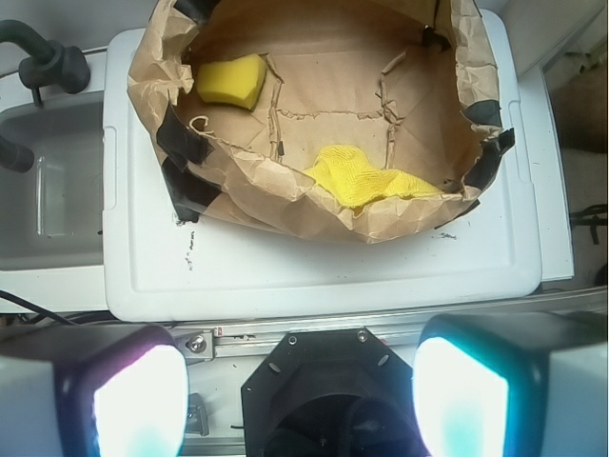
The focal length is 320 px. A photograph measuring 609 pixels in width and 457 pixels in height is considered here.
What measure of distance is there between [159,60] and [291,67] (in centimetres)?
13.3

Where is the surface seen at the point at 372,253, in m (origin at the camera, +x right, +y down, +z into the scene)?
(0.075, 0.019, 0.284)

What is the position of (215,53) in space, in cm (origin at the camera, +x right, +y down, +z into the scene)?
(-6.7, -16.3, 27.8)

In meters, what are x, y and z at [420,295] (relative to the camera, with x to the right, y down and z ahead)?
(0.119, 0.057, 0.282)

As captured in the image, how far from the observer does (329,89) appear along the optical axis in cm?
29.1

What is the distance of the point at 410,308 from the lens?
28.4cm

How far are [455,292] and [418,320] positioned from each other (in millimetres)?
43

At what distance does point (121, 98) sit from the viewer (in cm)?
29.6

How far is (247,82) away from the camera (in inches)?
10.50

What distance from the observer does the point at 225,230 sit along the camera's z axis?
287 mm

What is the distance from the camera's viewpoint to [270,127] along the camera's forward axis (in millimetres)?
286

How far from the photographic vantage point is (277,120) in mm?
287

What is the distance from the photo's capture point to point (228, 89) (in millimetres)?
266

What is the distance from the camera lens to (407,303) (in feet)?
0.92

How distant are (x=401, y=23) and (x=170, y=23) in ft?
0.67
